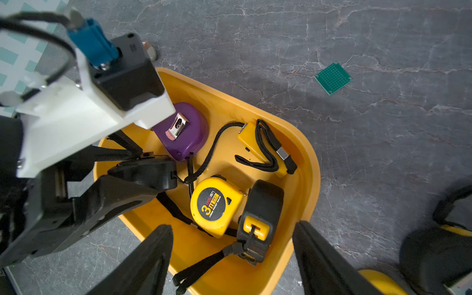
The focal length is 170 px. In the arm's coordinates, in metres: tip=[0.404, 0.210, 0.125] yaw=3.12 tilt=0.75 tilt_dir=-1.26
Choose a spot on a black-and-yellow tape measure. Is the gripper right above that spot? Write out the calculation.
Black-and-yellow tape measure: at (260, 216)
Going straight down, the gripper lands at: (251, 219)
Gap right in the picture ≈ 0.008 m
Gap up in the picture ≈ 0.002 m
Picture right, in the arm's axes = (cos(yaw), sin(yaw)) = (cos(3.12), sin(3.12)) = (-1.000, 0.022)
Picture up, in the arm's axes = (-sin(yaw), cos(yaw)) = (-0.022, -1.000)
Move = gap right × picture right + gap up × picture up = 0.008 × (-1.000, 0.022) + 0.002 × (-0.022, -1.000) = (-0.008, -0.002) m
Target = tip + move = (0.404, 0.210) + (-0.008, -0.002) = (0.396, 0.208) m
Length of the move = √((-0.008)² + (-0.002)²) = 0.008 m
Lined up (within 0.02 m)? 0.008 < 0.02, so yes
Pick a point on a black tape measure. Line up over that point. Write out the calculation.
Black tape measure: at (146, 170)
Going straight down, the gripper lands at: (251, 219)
Gap right in the picture ≈ -0.129 m
Gap up in the picture ≈ 0.042 m
Picture right, in the arm's axes = (cos(yaw), sin(yaw)) = (cos(3.12), sin(3.12)) = (-1.000, 0.022)
Picture up, in the arm's axes = (-sin(yaw), cos(yaw)) = (-0.022, -1.000)
Move = gap right × picture right + gap up × picture up = -0.129 × (-1.000, 0.022) + 0.042 × (-0.022, -1.000) = (0.128, -0.045) m
Target = tip + move = (0.404, 0.210) + (0.128, -0.045) = (0.532, 0.165) m
Length of the move = √(0.128² + (-0.045)²) = 0.136 m
Lined up already (within 0.02 m)? 0.136 ≥ 0.02, so no
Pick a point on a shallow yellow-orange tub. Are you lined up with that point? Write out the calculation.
Shallow yellow-orange tub: at (311, 158)
Going straight down, the gripper lands at: (251, 219)
Gap right in the picture ≈ 0.052 m
Gap up in the picture ≈ 0.048 m
Picture right, in the arm's axes = (cos(yaw), sin(yaw)) = (cos(3.12), sin(3.12)) = (-1.000, 0.022)
Picture up, in the arm's axes = (-sin(yaw), cos(yaw)) = (-0.022, -1.000)
Move = gap right × picture right + gap up × picture up = 0.052 × (-1.000, 0.022) + 0.048 × (-0.022, -1.000) = (-0.053, -0.047) m
Target = tip + move = (0.404, 0.210) + (-0.053, -0.047) = (0.351, 0.163) m
Length of the move = √((-0.053)² + (-0.047)²) = 0.071 m
Lined up (within 0.02 m)? 0.071 ≥ 0.02, so no
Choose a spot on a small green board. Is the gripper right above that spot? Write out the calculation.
Small green board: at (333, 78)
Going straight down, the gripper lands at: (251, 219)
Gap right in the picture ≈ 0.094 m
Gap up in the picture ≈ 0.147 m
Picture right, in the arm's axes = (cos(yaw), sin(yaw)) = (cos(3.12), sin(3.12)) = (-1.000, 0.022)
Picture up, in the arm's axes = (-sin(yaw), cos(yaw)) = (-0.022, -1.000)
Move = gap right × picture right + gap up × picture up = 0.094 × (-1.000, 0.022) + 0.147 × (-0.022, -1.000) = (-0.097, -0.145) m
Target = tip + move = (0.404, 0.210) + (-0.097, -0.145) = (0.307, 0.065) m
Length of the move = √((-0.097)² + (-0.145)²) = 0.174 m
Lined up (within 0.02 m)? 0.174 ≥ 0.02, so no
